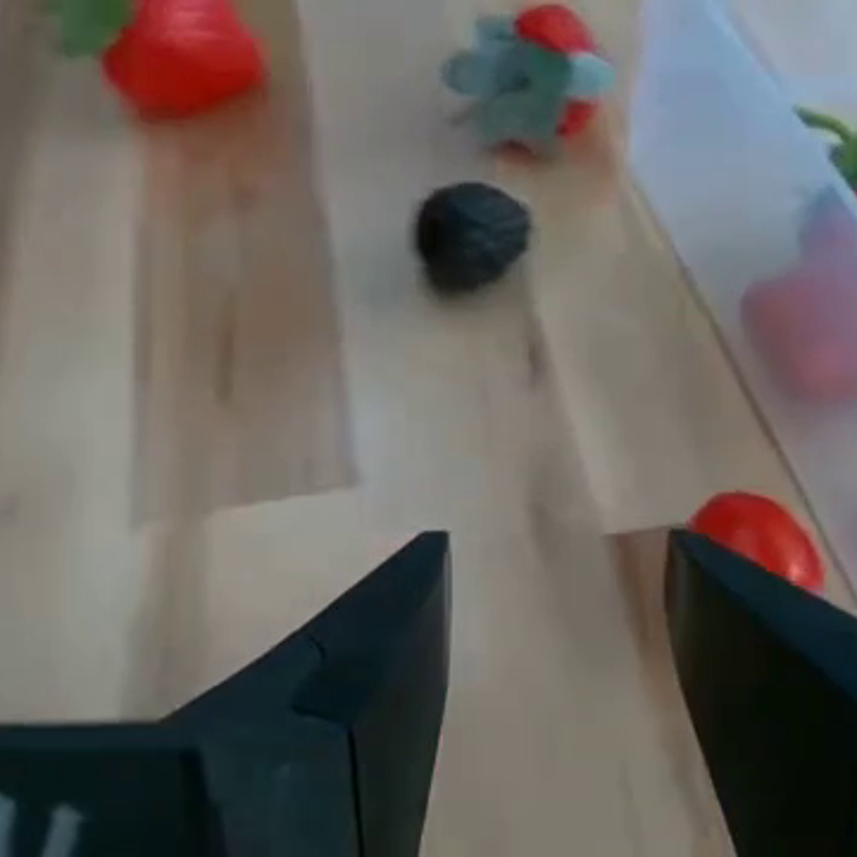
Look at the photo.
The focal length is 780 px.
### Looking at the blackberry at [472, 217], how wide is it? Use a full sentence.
To grasp the blackberry at [472, 217], the gripper must open about 2.6 centimetres.

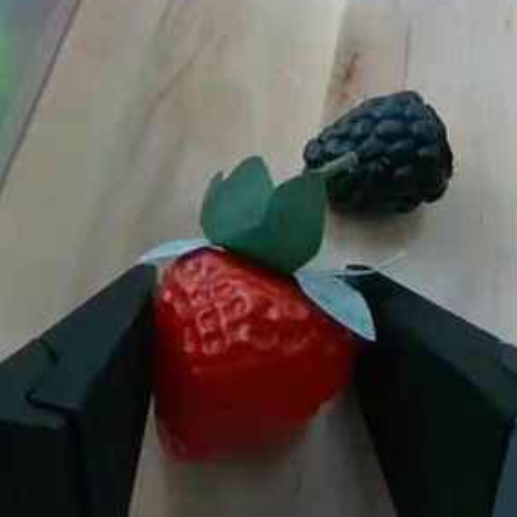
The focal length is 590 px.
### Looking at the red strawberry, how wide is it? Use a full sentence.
To grasp the red strawberry, the gripper must open about 3.0 centimetres.

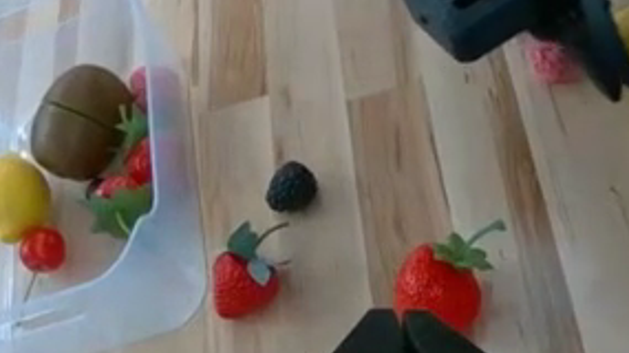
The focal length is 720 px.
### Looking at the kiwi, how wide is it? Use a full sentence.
To grasp the kiwi, the gripper must open about 4.7 centimetres.

